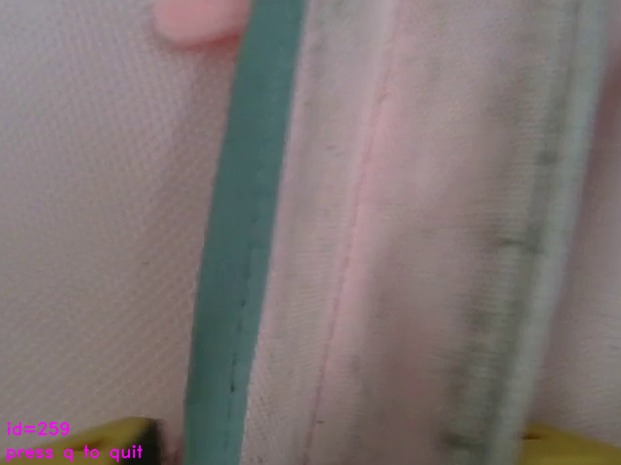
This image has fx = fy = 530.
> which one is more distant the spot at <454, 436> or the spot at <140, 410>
the spot at <140, 410>
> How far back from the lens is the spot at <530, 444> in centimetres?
about 7.5 cm
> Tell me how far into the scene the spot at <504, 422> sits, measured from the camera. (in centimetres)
about 7.2 cm
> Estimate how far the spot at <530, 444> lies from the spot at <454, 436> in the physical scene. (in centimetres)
about 1.1 cm
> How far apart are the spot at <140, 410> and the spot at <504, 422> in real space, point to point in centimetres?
about 6.6 cm
